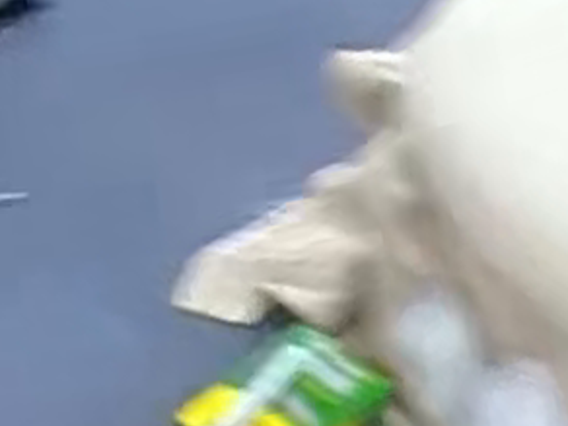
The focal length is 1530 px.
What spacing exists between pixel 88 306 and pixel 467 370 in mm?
313

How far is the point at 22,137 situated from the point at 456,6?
34.2 cm

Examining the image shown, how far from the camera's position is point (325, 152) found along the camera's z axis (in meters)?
1.078

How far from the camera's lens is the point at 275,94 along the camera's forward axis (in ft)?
3.647

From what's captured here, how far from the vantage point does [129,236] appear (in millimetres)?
1088

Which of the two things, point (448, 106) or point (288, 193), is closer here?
point (448, 106)

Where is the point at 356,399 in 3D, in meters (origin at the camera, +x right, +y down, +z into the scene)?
(0.045, 0.115, 0.944)

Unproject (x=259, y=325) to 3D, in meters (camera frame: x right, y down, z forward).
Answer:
(-0.016, 0.074, 1.011)

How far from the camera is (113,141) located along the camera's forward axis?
3.664 feet

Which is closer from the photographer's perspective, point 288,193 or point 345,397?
point 345,397

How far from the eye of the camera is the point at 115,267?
1074mm

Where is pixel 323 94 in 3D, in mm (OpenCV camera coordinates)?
(28, -82, 1057)

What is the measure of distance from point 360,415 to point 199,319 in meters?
0.158

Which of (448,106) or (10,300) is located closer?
(448,106)

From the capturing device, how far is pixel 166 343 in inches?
40.65

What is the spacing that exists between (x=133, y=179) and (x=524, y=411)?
1.305 feet

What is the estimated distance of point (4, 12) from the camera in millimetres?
1247

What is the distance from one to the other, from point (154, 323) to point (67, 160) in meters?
0.147

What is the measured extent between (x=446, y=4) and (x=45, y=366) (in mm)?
358

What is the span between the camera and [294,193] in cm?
108.9

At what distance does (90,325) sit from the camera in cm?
104.7
